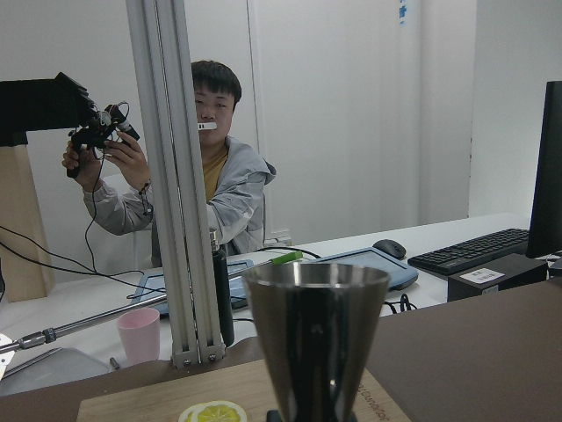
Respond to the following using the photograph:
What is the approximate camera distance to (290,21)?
238.1 cm

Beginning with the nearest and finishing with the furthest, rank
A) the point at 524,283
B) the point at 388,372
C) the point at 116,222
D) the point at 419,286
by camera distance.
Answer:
the point at 388,372, the point at 524,283, the point at 419,286, the point at 116,222

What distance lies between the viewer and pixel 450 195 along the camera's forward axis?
7.467ft

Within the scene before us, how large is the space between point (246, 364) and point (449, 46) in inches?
83.77

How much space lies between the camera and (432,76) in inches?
89.17

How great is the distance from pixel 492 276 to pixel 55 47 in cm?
222.6

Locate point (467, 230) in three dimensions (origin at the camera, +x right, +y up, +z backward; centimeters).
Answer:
(61.7, -5.8, -135.5)

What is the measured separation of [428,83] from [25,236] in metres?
2.10

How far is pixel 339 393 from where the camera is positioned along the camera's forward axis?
12.3 cm

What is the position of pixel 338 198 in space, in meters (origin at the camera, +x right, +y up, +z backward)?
(0.377, 0.100, -2.703)

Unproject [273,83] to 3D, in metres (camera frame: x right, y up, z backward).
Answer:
(-0.048, 0.769, -2.430)

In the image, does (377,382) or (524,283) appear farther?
(524,283)

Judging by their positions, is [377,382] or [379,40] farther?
[379,40]

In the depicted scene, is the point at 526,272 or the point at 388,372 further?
the point at 526,272

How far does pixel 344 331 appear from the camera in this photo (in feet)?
0.39

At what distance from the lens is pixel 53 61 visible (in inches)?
81.85

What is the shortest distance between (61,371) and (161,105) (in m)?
0.49

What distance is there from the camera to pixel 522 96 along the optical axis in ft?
6.89

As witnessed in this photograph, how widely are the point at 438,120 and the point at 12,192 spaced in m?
2.05

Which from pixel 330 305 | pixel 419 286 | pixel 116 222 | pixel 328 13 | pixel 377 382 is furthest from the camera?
pixel 328 13

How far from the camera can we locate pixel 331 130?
2593mm

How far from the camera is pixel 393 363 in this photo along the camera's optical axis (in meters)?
0.53

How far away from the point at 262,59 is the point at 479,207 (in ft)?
4.80
